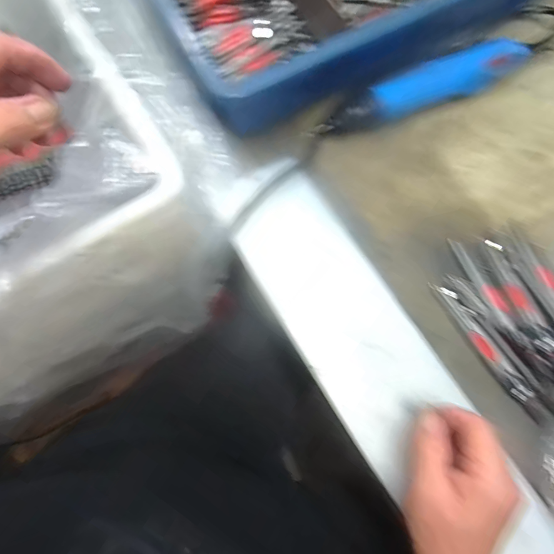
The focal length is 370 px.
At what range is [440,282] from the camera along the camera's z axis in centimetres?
33.0

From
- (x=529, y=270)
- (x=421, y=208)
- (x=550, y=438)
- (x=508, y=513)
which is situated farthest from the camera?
(x=421, y=208)

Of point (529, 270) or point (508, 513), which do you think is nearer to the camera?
point (508, 513)

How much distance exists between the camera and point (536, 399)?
0.945ft

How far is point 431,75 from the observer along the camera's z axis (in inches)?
14.02

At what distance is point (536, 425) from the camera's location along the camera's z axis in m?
0.284

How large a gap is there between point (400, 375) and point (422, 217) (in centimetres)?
15.2

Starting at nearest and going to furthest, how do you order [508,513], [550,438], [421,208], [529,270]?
[508,513]
[550,438]
[529,270]
[421,208]

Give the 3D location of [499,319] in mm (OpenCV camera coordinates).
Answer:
(186, 36, 306)

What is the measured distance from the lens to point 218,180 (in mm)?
319

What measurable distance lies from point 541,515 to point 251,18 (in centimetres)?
51.2

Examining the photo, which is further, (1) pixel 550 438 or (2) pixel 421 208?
(2) pixel 421 208

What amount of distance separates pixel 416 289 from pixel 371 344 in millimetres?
64

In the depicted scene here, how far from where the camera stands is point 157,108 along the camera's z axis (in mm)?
280

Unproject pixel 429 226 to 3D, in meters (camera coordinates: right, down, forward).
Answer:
(0.146, -0.049, 0.351)

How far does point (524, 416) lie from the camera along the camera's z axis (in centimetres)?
28.9

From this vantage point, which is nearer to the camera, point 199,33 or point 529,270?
point 529,270

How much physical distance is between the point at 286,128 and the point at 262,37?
0.113m

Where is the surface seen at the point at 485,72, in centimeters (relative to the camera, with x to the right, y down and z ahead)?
(20.7, -20.3, 36.3)

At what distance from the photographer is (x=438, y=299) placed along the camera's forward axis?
12.70 inches

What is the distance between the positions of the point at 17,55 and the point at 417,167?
13.08 inches

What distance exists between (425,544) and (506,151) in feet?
1.177

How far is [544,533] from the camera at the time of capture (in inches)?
10.49
